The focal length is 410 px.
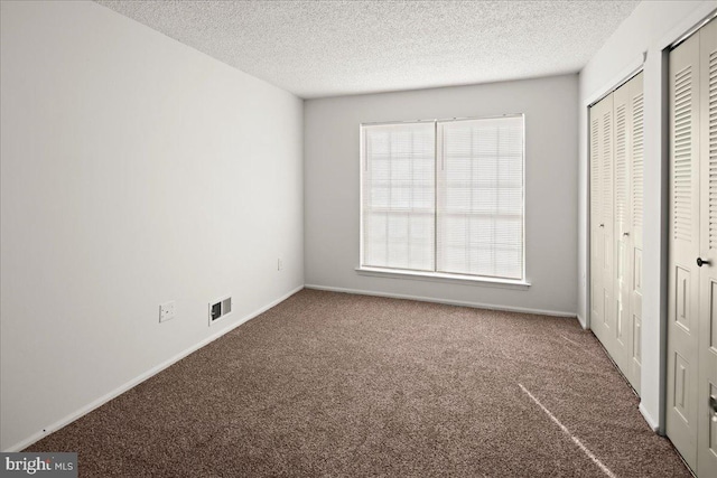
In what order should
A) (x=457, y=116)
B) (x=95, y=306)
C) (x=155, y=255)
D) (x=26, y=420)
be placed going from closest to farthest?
(x=26, y=420) → (x=95, y=306) → (x=155, y=255) → (x=457, y=116)

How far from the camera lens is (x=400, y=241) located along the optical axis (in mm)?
5074

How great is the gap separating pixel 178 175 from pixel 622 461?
3344 millimetres

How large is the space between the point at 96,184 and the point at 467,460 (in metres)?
2.62

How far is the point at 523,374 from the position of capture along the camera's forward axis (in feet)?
9.76

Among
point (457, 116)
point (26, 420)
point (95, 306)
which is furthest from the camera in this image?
point (457, 116)

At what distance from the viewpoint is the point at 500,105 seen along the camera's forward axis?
4422mm

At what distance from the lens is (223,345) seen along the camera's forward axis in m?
3.56

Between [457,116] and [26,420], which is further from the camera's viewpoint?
[457,116]

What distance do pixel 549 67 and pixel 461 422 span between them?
131 inches

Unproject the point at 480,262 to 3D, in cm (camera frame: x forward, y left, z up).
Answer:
(470, -139, -27)

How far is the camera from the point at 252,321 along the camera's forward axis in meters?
4.16

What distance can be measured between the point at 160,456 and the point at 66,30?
7.80ft

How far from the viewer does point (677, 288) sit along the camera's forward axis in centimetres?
205

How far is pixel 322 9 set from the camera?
263 cm

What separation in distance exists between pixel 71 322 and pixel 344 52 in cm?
276

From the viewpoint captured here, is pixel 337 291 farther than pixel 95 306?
Yes

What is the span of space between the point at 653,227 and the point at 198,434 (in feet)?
8.93

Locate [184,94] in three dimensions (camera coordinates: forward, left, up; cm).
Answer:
(325, 137, 114)

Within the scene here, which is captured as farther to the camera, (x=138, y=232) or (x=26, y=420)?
(x=138, y=232)

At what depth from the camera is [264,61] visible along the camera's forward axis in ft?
12.0

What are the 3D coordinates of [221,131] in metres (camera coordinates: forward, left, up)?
(3.70, 1.23, 0.96)

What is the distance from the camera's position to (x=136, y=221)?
284cm
